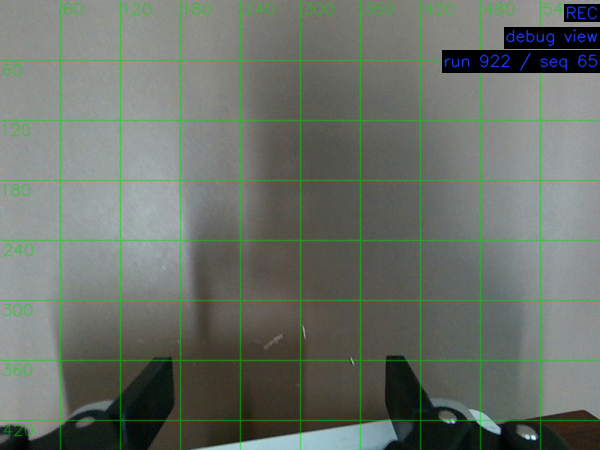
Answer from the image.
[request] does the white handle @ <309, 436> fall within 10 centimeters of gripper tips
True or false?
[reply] True.
